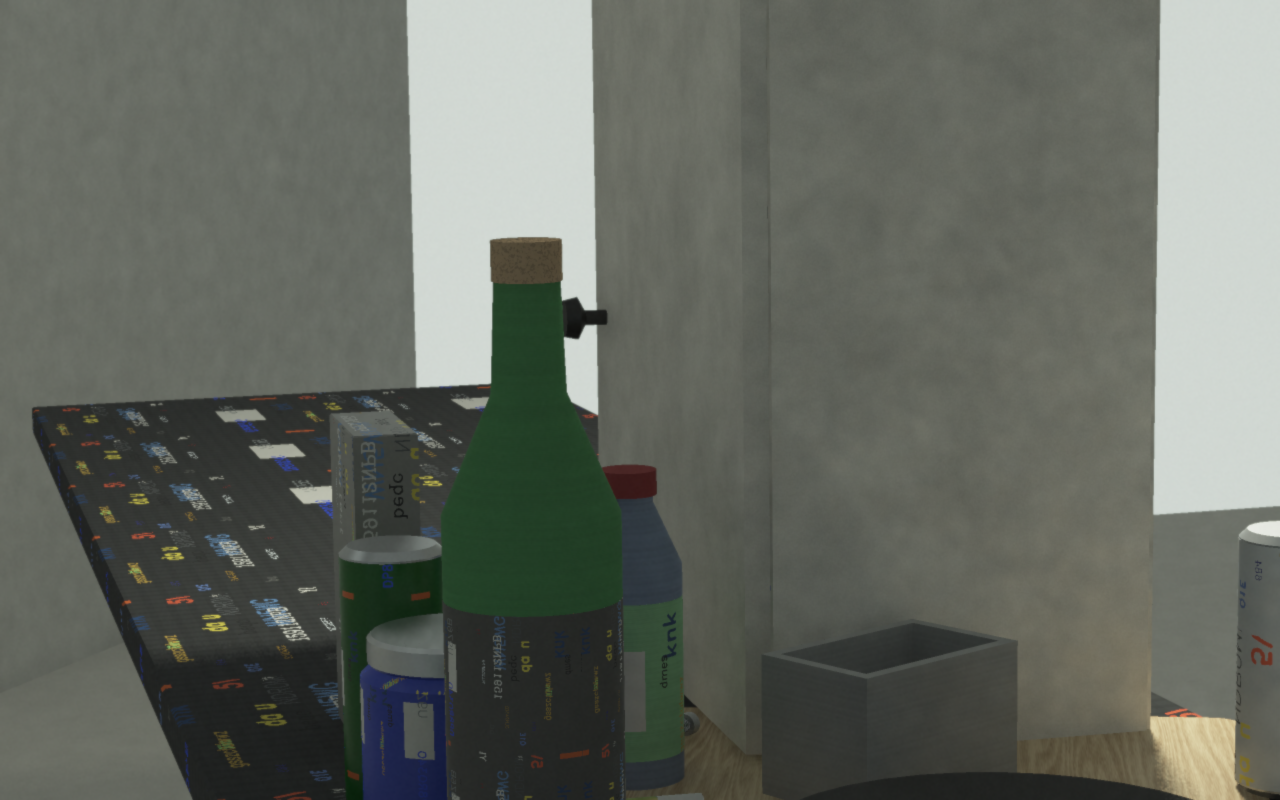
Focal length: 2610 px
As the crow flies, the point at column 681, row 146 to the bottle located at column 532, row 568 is 47 centimeters.
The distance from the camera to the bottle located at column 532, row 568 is 106 centimeters.
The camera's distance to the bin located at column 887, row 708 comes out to 128 centimeters.
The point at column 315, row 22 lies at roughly 587 centimeters from the camera.
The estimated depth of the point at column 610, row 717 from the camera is 109 centimeters.
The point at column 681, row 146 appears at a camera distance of 147 centimeters.
